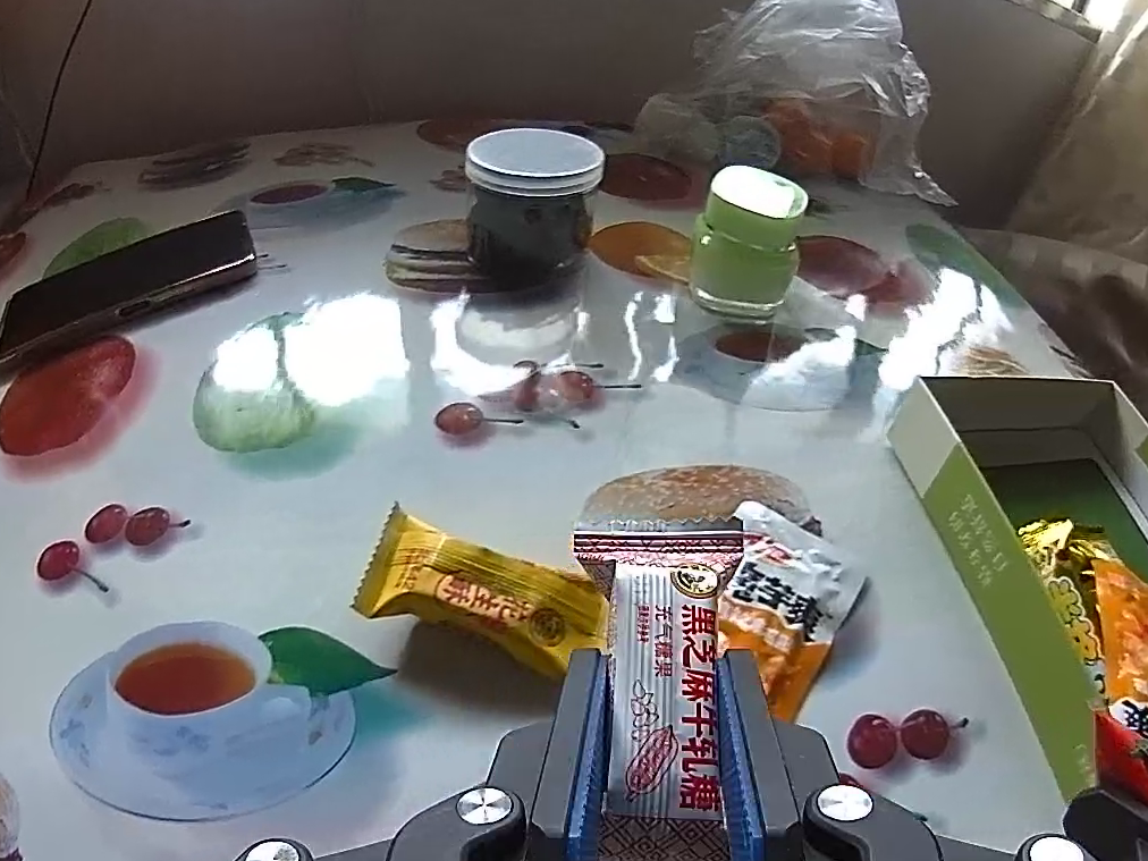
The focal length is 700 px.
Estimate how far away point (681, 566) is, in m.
0.128
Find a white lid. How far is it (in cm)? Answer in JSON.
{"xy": [523, 159], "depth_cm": 30.7}
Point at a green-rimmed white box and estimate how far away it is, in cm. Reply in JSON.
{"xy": [996, 456], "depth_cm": 30.4}
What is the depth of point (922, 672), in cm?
22.6
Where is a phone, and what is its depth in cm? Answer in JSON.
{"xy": [170, 267], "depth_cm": 29.0}
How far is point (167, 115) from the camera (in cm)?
40.1
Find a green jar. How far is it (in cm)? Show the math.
Location: (744, 256)
Edge pixels: (696, 235), (798, 251)
Span in pixels = √((798 - 696)² + (251 - 235)²) = 103 px
Physical span ≈ 5.1 cm
Distance = focal length × physical span / span in pixels = 700 × 5.1 / 103 = 34.7 cm
